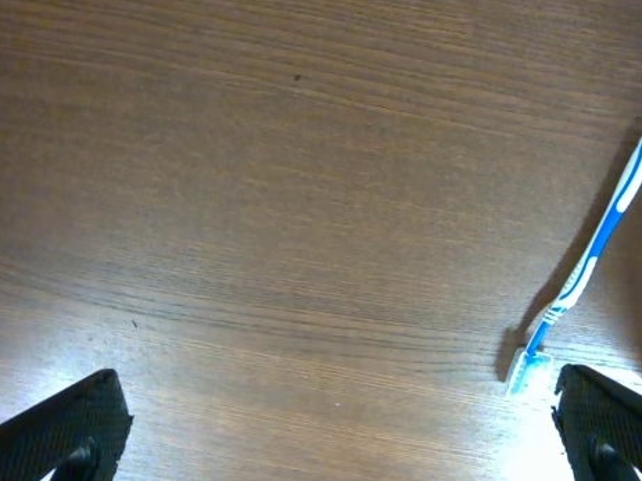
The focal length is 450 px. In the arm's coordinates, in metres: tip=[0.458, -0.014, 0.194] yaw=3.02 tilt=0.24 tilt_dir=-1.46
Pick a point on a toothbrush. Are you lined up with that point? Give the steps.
Toothbrush: at (531, 369)
Where the gripper would land: (363, 216)
Offset right in the picture ≈ 0.116 m
Offset up in the picture ≈ -0.102 m
Picture right, in the arm's axes = (cos(yaw), sin(yaw)) = (cos(3.02), sin(3.02)) = (-0.993, 0.121)
Picture up, in the arm's axes = (-sin(yaw), cos(yaw)) = (-0.121, -0.993)
Move = offset right × picture right + offset up × picture up = 0.116 × (-0.993, 0.121) + (-0.102) × (-0.121, -0.993) = (-0.103, 0.115) m
New position = tip + move = (0.458, -0.014) + (-0.103, 0.115) = (0.355, 0.101) m
Length of the move = √((-0.103)² + 0.115²) = 0.154 m
Lined up (within 0.02 m)? 0.154 ≥ 0.02, so no
